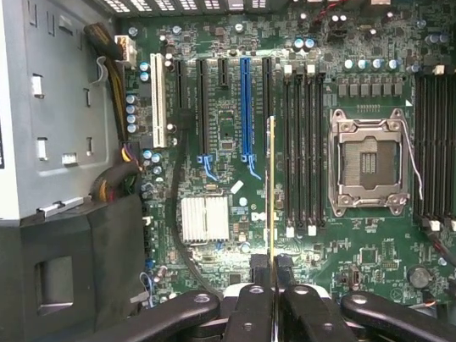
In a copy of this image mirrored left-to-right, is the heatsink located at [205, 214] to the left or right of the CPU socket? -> right
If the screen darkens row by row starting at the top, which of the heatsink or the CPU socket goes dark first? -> the CPU socket
